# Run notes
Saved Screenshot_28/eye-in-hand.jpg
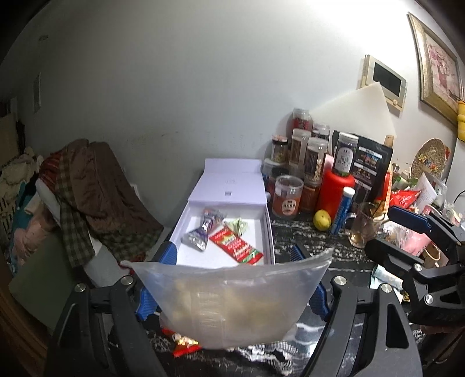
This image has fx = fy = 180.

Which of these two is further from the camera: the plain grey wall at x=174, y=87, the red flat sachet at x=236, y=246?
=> the plain grey wall
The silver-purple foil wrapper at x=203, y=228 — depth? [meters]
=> 0.422 m
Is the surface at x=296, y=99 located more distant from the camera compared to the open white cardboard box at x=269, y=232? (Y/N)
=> Y
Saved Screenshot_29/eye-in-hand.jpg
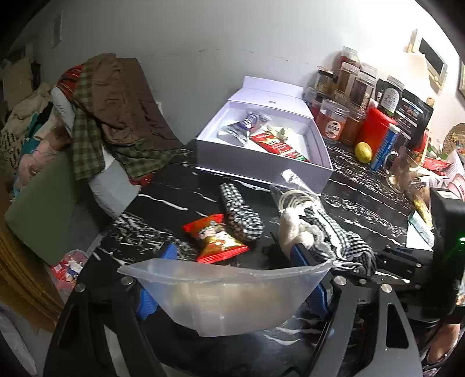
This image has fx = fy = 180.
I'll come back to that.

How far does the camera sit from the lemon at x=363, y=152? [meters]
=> 0.365 m
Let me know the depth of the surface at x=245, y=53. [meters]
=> 0.518 m
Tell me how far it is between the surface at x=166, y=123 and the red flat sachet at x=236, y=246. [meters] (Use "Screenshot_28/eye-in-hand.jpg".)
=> 0.587 m
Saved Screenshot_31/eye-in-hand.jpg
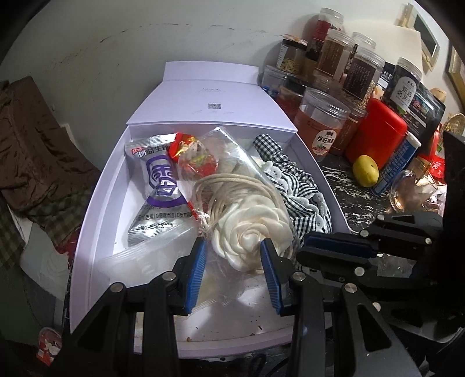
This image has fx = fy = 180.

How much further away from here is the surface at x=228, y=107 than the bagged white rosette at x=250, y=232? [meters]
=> 0.113 m
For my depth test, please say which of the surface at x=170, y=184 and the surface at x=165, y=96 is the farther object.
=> the surface at x=165, y=96
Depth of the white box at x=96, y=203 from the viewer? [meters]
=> 0.119 m
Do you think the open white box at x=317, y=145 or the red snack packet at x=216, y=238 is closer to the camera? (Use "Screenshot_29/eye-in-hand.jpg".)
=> the red snack packet
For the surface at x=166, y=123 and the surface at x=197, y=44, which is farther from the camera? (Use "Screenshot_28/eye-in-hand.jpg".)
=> the surface at x=166, y=123
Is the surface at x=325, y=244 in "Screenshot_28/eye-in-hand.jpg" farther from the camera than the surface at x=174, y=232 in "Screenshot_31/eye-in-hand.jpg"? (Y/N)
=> Y
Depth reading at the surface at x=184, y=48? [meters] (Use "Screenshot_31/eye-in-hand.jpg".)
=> 0.307 m
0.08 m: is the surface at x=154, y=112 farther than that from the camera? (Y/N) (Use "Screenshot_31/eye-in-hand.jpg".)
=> Y
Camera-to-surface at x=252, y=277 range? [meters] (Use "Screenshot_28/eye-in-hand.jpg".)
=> 0.062 m
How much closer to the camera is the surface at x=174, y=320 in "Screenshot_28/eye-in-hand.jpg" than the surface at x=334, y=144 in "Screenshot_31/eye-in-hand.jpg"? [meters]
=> 0.241 m
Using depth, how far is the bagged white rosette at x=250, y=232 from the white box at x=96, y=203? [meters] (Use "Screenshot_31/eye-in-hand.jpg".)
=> 0.128 m
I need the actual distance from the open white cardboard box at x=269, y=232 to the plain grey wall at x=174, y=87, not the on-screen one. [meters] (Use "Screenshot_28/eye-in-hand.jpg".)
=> 0.642 m
